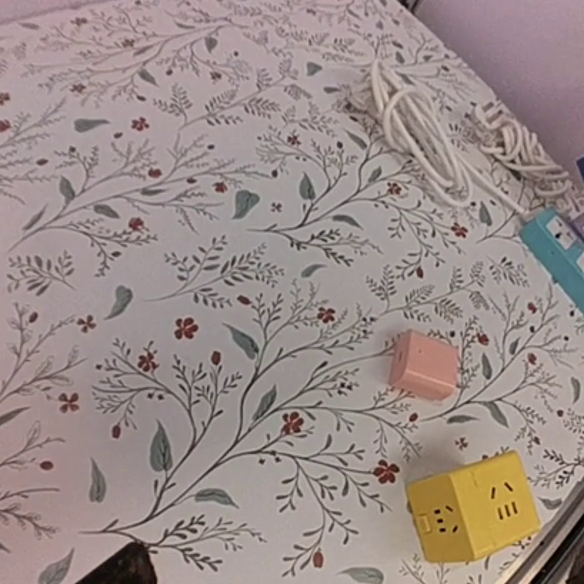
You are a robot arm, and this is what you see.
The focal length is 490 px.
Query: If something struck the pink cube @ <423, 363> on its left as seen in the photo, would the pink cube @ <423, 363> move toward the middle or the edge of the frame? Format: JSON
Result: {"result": "the edge"}
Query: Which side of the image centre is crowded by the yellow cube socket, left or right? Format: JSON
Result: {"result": "right"}
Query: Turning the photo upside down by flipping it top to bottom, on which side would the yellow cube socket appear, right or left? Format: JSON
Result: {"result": "right"}
